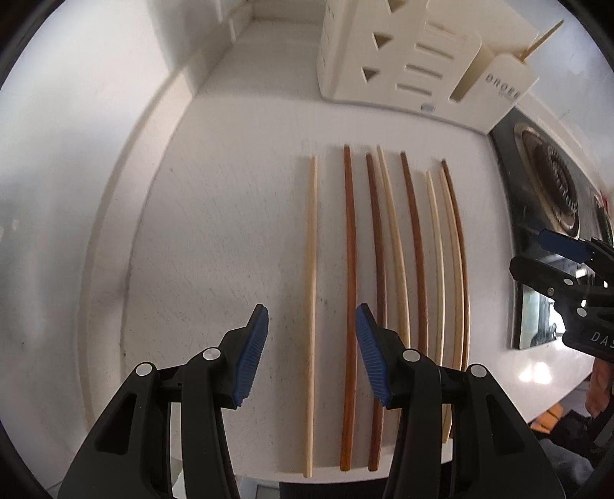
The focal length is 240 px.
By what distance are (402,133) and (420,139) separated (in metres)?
0.019

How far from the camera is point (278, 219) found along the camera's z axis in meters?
0.159

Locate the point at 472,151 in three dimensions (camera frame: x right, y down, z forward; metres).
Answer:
(0.181, -0.114, 0.196)

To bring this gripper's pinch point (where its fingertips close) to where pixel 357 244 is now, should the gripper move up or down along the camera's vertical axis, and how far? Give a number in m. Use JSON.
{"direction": "up", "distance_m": 0.042}

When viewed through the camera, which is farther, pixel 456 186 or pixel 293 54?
pixel 293 54

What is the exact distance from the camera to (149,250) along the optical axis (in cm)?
14.5

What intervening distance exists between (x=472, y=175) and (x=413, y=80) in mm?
111

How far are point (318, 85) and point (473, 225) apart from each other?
200mm

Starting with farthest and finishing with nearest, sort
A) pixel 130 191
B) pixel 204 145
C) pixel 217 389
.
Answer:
1. pixel 204 145
2. pixel 130 191
3. pixel 217 389

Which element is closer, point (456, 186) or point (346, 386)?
point (346, 386)

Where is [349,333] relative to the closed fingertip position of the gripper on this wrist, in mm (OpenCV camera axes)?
(27, 17, 16)

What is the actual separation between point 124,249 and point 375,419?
21.9 centimetres

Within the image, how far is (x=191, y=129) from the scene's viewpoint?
170mm

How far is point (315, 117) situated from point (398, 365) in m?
0.194

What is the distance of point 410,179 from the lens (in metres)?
0.173

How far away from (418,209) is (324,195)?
76 mm

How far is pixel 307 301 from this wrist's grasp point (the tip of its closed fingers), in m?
0.019

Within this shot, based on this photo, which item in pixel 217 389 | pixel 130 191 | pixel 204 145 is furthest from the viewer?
pixel 204 145

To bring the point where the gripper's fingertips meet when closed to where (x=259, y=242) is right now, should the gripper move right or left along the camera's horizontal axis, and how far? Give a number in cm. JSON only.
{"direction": "left", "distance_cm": 3.2}

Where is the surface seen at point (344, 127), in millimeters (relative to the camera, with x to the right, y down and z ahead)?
(31, -109, 182)

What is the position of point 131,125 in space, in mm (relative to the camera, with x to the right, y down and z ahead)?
(-135, -98, 121)

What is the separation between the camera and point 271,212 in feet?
0.523

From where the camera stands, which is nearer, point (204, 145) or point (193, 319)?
point (193, 319)

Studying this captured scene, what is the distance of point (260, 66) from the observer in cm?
19.6

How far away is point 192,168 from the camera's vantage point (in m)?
0.162

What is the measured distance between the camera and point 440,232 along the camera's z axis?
6.60 inches

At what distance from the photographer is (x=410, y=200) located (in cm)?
17.1
